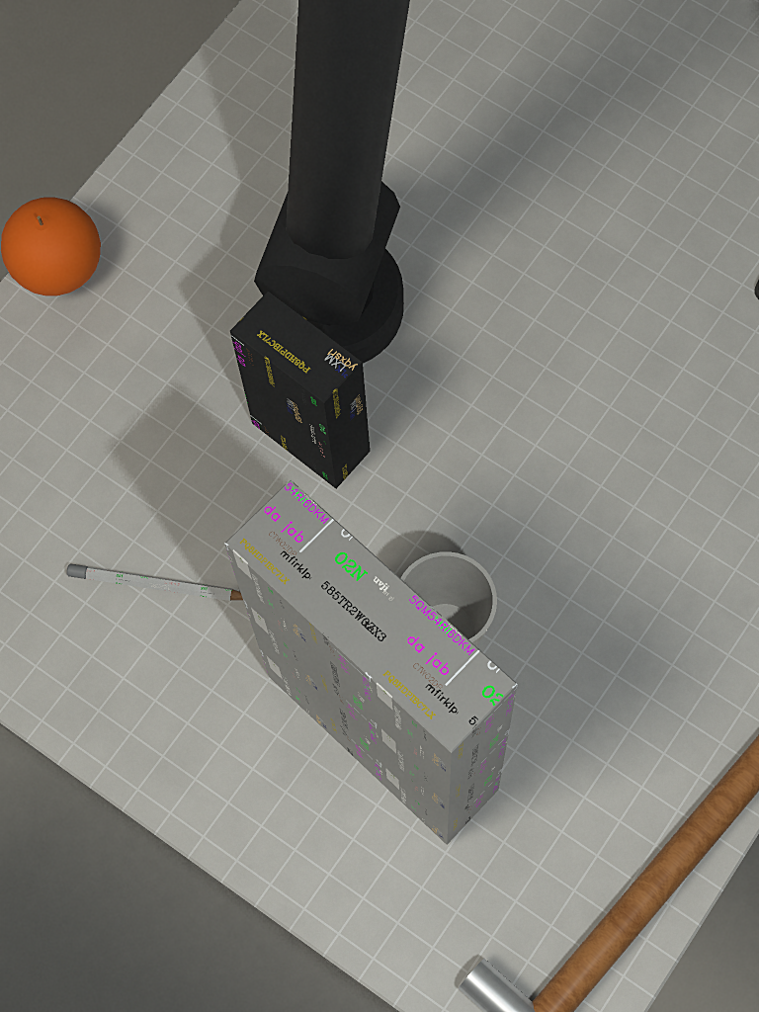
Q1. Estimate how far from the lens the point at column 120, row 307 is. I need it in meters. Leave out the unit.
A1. 1.40

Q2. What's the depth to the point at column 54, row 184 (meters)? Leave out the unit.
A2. 2.50

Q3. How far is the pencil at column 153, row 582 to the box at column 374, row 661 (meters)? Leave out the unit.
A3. 0.36

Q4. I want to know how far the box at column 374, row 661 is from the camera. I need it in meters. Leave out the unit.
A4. 0.99

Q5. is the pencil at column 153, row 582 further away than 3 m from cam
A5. No.

